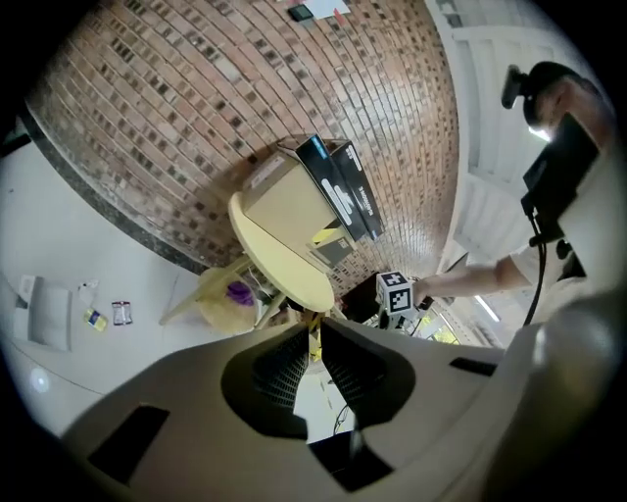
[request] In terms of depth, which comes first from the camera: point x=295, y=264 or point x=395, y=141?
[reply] point x=295, y=264
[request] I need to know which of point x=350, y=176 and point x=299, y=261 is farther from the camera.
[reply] point x=299, y=261
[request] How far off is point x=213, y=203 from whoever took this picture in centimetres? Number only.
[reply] 66.1
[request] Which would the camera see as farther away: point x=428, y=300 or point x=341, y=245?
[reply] point x=341, y=245
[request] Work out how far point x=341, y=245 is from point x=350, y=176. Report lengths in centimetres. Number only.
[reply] 32.3
